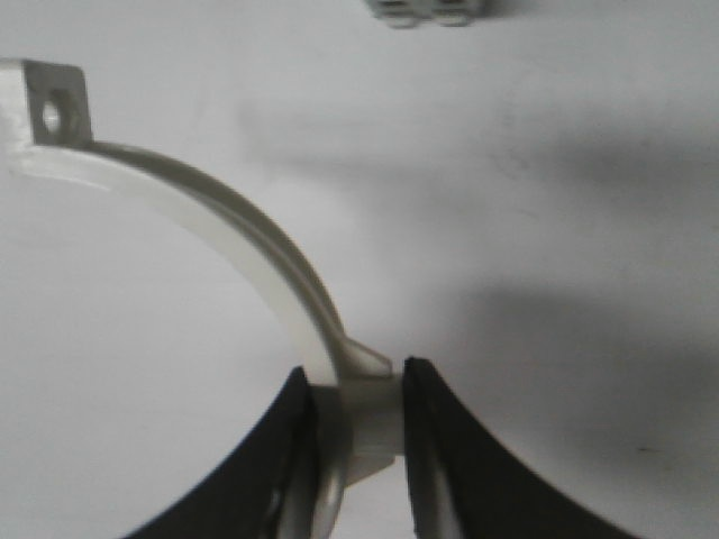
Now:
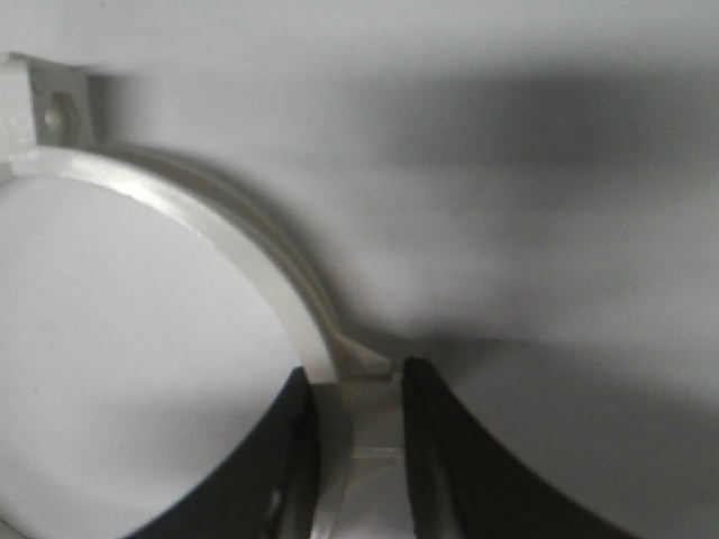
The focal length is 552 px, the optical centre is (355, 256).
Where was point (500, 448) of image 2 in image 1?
on the gripper
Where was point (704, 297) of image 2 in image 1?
[143, 252]
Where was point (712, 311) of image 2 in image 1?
[147, 260]
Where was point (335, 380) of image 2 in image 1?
moved
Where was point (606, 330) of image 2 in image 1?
[98, 269]
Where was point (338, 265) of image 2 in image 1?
out of view
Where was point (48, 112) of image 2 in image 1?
moved
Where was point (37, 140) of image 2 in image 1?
moved
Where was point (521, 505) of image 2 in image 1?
on the gripper
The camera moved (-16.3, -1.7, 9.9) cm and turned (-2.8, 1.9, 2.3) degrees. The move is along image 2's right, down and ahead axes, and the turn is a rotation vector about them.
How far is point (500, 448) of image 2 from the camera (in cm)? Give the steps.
In image 1: it moves with the camera, so can't triangulate
Depth by eye ≈ 8.1 cm
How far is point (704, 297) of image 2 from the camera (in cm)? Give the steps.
In image 1: (143, 252)
Lens distortion: small
With the camera's turn undone = (143, 252) rotated by (2.8, -1.9, -2.3) degrees = (121, 234)
Parallax in x = 121 - 704 = -583 px
Pixels from centre = 121 - 355 = -234 px
Depth = (focal length × move right - pixels from centre × move ahead) / parallax = (552 × (-16.3) - (-234) × 9.9) / (-583) = (-8997.6 - (-2316.6)) / (-583) = -6681 / (-583) = 11.5 cm
